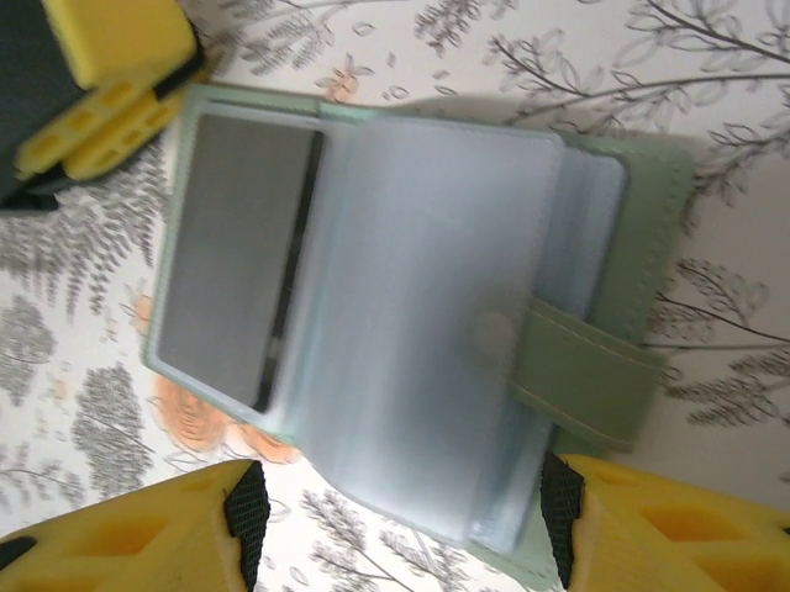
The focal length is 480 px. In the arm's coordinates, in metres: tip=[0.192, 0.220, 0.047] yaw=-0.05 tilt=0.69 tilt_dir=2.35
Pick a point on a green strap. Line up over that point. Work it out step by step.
Green strap: at (594, 381)
Where the gripper would land: (448, 451)
Gap right in the picture ≈ 0.031 m
Gap up in the picture ≈ 0.019 m
Picture right, in the arm's axes = (cos(yaw), sin(yaw)) = (cos(-0.05), sin(-0.05)) = (0.999, -0.050)
Picture up, in the arm's axes = (-sin(yaw), cos(yaw)) = (0.050, 0.999)
Move = gap right × picture right + gap up × picture up = 0.031 × (0.999, -0.050) + 0.019 × (0.050, 0.999) = (0.032, 0.017) m
Goal = tip + move = (0.192, 0.220) + (0.032, 0.017) = (0.224, 0.237) m
Distance to move = √(0.032² + 0.017²) = 0.036 m
Lined up before moving (within 0.02 m)? 0.036 ≥ 0.02, so no
